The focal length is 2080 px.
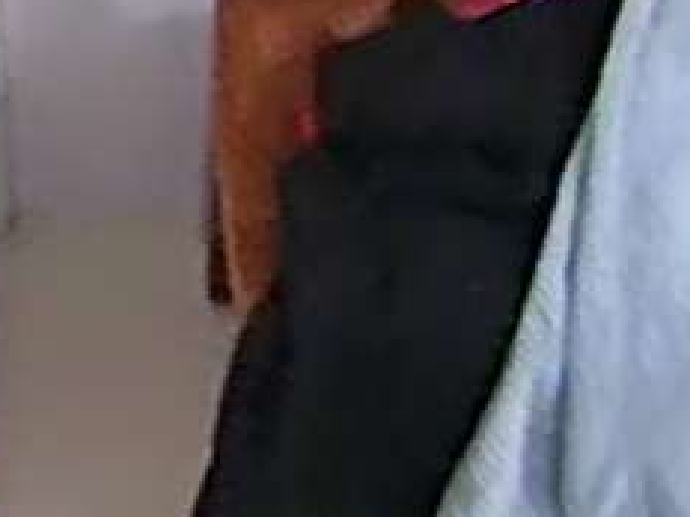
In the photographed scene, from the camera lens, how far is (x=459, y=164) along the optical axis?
4.466 ft

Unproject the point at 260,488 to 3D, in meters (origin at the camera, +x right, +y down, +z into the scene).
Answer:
(-0.058, 0.156, 1.408)

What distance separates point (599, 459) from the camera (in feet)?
4.33

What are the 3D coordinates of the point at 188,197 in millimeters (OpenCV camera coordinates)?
(-131, -51, 1742)

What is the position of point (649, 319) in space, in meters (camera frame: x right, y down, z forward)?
(0.182, 0.036, 1.262)

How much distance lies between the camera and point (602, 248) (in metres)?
1.26

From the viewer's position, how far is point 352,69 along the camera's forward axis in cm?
134.0

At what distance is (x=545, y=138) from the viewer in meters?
1.39

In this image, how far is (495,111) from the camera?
1371 millimetres

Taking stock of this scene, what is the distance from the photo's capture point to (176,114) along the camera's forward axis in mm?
1726

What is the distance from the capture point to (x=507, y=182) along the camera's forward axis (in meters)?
1.37

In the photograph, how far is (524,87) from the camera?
139.5cm
